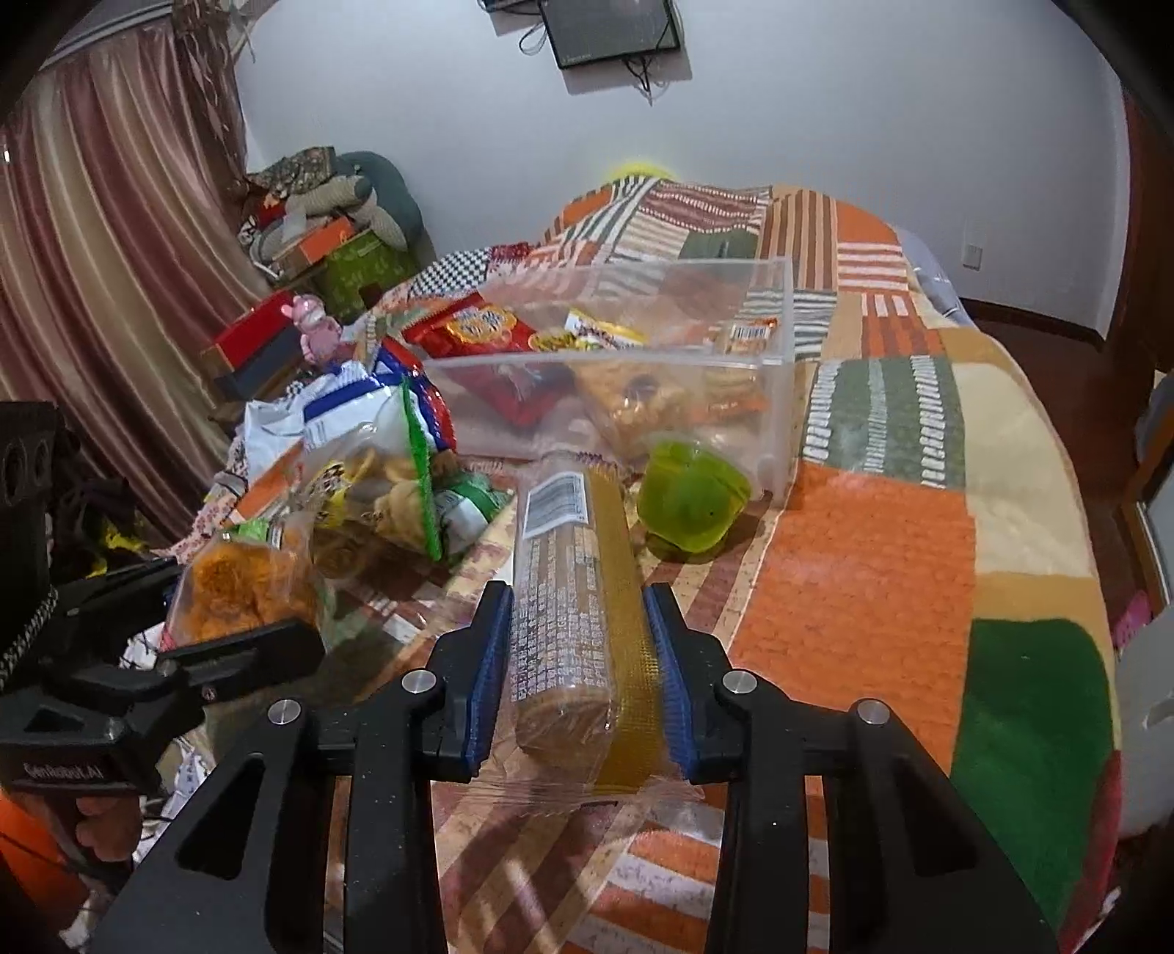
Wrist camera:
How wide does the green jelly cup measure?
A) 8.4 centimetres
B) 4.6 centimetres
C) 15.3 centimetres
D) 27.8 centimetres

B

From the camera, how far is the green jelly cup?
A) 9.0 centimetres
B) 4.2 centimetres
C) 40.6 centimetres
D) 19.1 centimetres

D

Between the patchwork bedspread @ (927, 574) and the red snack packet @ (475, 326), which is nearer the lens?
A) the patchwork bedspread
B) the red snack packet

A

